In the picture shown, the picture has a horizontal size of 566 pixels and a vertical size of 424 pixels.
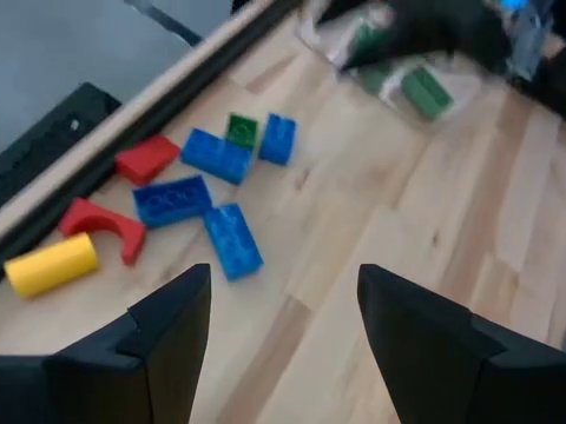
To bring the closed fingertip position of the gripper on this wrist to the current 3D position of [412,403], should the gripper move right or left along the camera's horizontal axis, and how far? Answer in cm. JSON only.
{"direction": "right", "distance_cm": 2.6}

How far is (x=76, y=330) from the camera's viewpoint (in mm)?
279

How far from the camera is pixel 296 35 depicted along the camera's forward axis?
49.9cm

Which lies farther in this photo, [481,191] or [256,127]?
[481,191]

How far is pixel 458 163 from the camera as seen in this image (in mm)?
485

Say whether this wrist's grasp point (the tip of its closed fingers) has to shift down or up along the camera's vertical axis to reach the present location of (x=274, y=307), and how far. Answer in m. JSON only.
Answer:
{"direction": "down", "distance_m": 0.065}

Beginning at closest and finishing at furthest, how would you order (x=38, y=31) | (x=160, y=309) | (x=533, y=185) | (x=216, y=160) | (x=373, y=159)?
(x=160, y=309)
(x=216, y=160)
(x=373, y=159)
(x=533, y=185)
(x=38, y=31)

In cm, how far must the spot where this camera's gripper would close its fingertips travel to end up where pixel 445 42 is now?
22.1

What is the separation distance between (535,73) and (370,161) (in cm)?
33.3

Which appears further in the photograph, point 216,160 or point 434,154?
point 434,154

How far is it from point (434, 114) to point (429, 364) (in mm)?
467

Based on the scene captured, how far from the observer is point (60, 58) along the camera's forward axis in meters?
1.36

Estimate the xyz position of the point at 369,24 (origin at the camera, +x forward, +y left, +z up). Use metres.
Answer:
(0.524, -0.115, 0.253)

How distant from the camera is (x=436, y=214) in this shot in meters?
0.44

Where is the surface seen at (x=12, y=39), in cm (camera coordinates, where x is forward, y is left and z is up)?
(132.8, 100.6, 64.4)

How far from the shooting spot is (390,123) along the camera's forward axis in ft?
1.58

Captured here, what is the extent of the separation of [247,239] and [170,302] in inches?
10.20

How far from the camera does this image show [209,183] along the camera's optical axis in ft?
1.21

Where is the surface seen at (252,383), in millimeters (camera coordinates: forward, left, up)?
(304, 25, -138)

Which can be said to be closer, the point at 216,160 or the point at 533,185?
the point at 216,160

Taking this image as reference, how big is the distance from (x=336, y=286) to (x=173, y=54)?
1446 mm

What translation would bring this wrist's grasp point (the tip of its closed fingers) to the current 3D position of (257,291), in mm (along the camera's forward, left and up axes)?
(228, 24, -51)

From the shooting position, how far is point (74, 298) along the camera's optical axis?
28.9 centimetres

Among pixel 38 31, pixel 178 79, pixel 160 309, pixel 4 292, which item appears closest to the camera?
pixel 160 309

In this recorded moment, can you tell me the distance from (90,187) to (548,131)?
23.71 inches

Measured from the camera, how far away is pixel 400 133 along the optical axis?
47.9 centimetres
